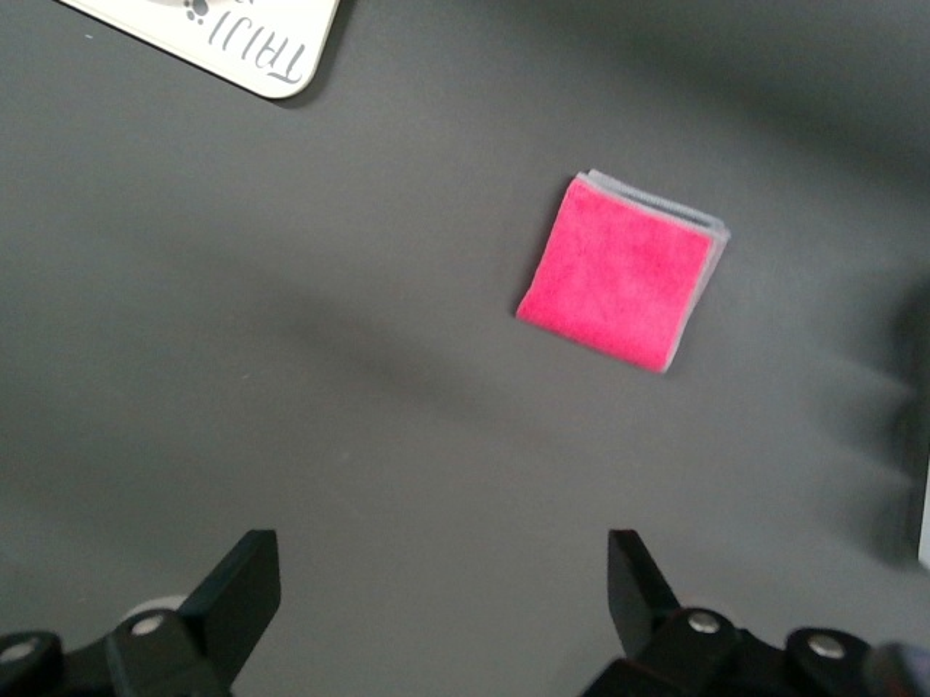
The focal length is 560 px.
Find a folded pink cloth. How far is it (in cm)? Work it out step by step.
Pixel: (621, 291)
Edges: (591, 348), (654, 196)
Apparent span = √((654 − 591)² + (348 − 196)²) = 165 px
True span ≈ 12.1 cm
Distance = focal length × true span / apparent span = 560 × 12.1 / 165 = 41.1 cm
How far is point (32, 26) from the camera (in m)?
0.449
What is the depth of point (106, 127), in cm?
45.8
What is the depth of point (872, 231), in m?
0.400
